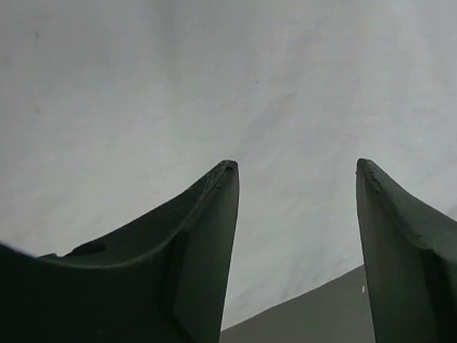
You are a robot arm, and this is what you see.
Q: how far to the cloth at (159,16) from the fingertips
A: 9.1 cm.
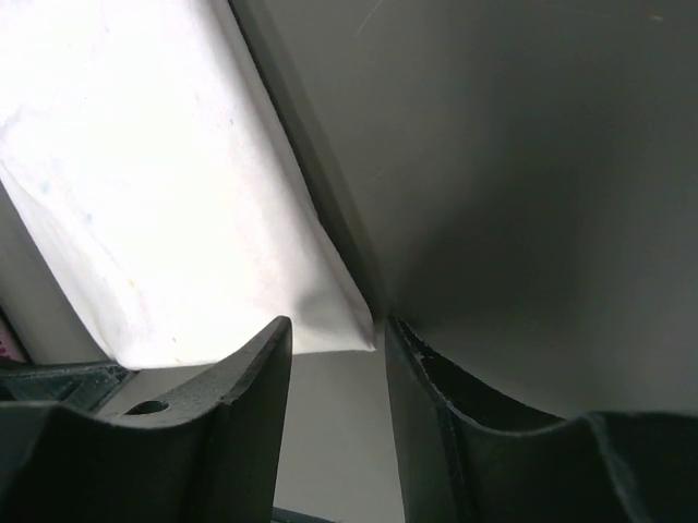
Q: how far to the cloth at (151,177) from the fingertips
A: 11.1 cm.
